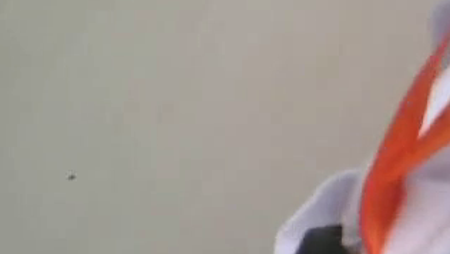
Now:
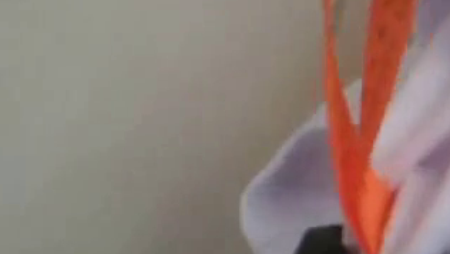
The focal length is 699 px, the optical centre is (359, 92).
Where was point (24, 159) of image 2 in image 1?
[282, 210]
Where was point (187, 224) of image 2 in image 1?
out of view
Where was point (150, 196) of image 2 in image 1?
hidden
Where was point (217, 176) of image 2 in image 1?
hidden
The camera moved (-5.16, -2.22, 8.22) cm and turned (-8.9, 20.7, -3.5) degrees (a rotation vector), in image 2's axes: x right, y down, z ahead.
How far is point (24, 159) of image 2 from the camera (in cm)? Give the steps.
Match in image 1: (282, 210)
Lens distortion: too large to triangulate
Depth ≈ 23.8 cm
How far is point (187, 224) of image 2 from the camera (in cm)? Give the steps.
Match in image 1: out of view, so can't triangulate
Depth ≈ 24.0 cm
